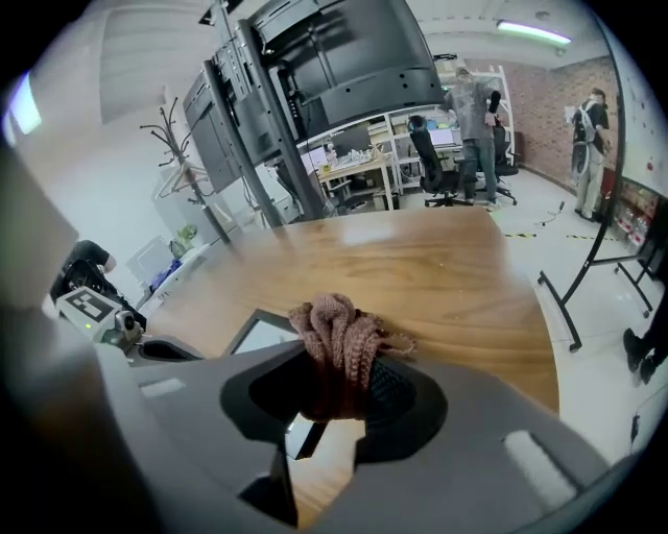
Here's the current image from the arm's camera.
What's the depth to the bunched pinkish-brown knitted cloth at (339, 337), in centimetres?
8.4
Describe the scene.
A gripper holds a bunched piece of fabric above a glossy table in a bright workspace. Large screens on a stand are seen from behind, with desks, office chairs and shelves beyond them. A few people are around the room, and a coat rack stands on the left.
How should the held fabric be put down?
Lower it onto a clear part of the table, then open the jaws slowly so the loose strands don't snag.
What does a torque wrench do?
It tightens a bolt or nut to a chosen torque.
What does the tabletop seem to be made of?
Wood or wood-look laminate
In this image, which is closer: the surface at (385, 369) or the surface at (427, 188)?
surface at (385, 369)
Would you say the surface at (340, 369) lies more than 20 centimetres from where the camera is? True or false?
False.
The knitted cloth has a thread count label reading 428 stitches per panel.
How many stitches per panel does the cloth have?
428 stitches
